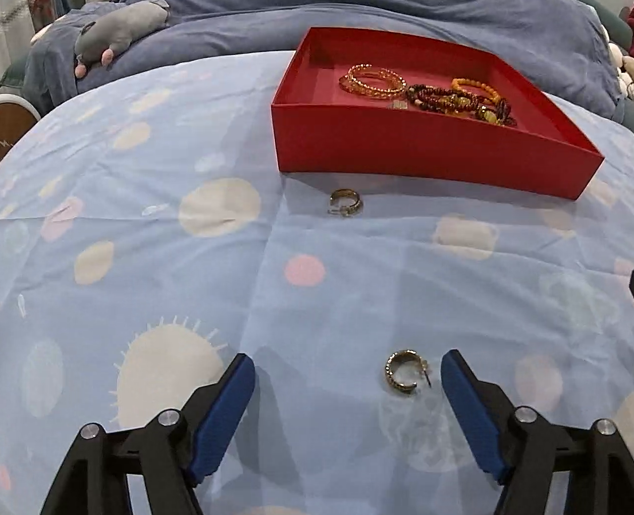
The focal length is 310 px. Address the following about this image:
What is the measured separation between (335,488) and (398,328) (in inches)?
2.92

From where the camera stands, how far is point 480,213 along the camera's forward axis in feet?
0.557

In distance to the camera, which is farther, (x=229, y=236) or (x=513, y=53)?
(x=513, y=53)

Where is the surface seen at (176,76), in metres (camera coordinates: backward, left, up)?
(-0.342, 0.205, 0.256)

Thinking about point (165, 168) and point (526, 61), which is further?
point (526, 61)

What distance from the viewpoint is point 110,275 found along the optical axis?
149 mm

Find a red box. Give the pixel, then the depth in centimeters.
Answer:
[426, 149], 17.0 centimeters

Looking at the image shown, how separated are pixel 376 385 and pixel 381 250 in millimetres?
69

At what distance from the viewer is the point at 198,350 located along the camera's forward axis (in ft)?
0.410

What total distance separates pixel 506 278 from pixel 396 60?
30.8cm

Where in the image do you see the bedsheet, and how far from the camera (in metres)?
[148,258], 0.155 metres

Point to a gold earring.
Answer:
[404,372]

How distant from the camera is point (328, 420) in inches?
4.21

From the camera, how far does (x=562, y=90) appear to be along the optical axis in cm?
63.7

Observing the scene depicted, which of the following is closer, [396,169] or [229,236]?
[229,236]

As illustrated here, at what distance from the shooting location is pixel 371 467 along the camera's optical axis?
0.312ft

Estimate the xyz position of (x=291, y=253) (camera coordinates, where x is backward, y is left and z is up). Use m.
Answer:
(-0.155, 0.013, 0.002)

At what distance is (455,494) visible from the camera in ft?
0.275

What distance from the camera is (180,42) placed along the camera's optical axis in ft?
2.246

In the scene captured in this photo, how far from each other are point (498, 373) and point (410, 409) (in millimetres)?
46
